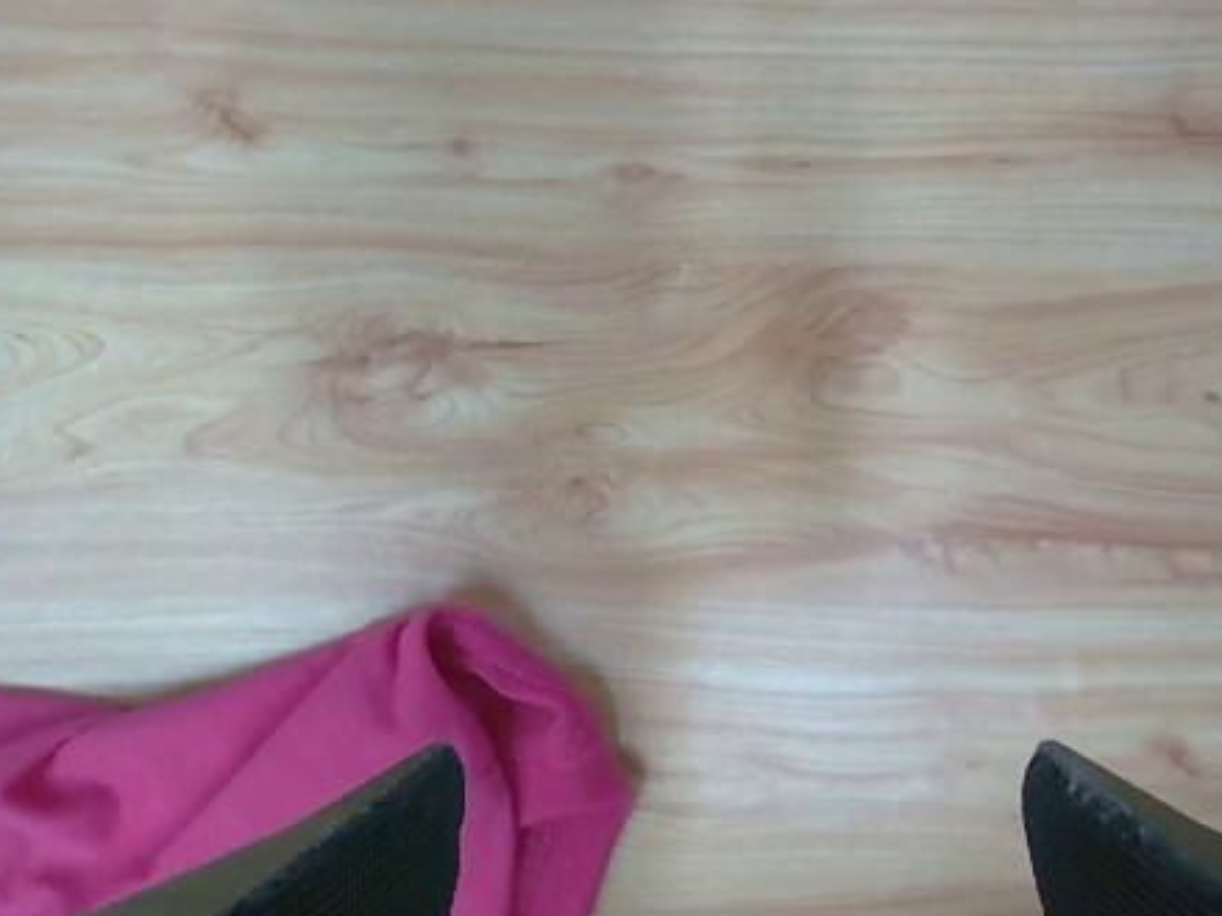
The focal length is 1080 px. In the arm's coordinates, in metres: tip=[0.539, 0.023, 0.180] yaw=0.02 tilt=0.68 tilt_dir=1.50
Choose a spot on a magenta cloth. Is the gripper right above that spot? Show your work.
Magenta cloth: pixel (26, 806)
Going straight down, the gripper lands at: (712, 587)
Error right in the image: about -0.181 m
Error up in the image: about -0.051 m
Image right, in the arm's axes = (cos(yaw), sin(yaw)) = (cos(0.02), sin(0.02)) = (1.000, 0.020)
Image up, in the arm's axes = (-sin(yaw), cos(yaw)) = (-0.020, 1.000)
Move = error right * image right + error up * image up = -0.181 * (1.000, 0.020) + (-0.051) * (-0.020, 1.000) = (-0.180, -0.055) m
New position = tip + move = (0.539, 0.023) + (-0.180, -0.055) = (0.359, -0.032) m
Distance to move = sqrt((-0.180)^2 + (-0.055)^2) = 0.188 m
Lined up (within 0.02 m)? 0.188 >= 0.02, so no
